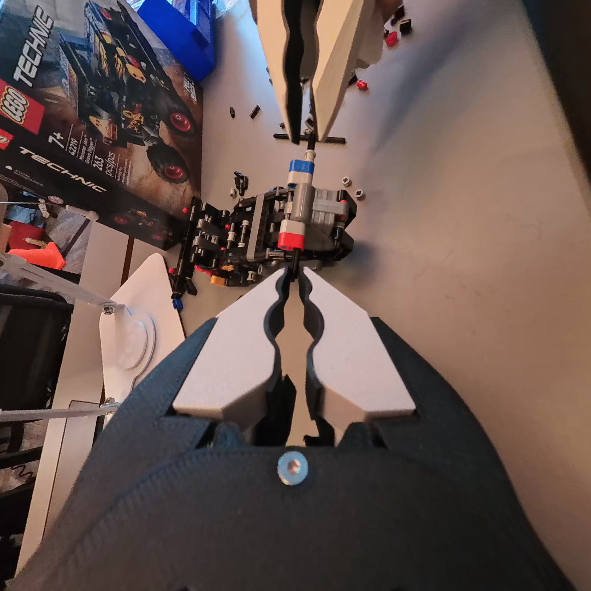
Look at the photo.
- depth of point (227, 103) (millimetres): 354
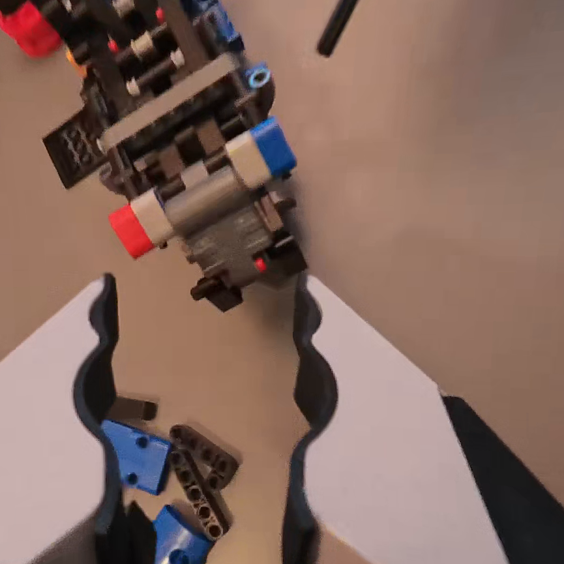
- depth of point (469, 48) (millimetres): 236
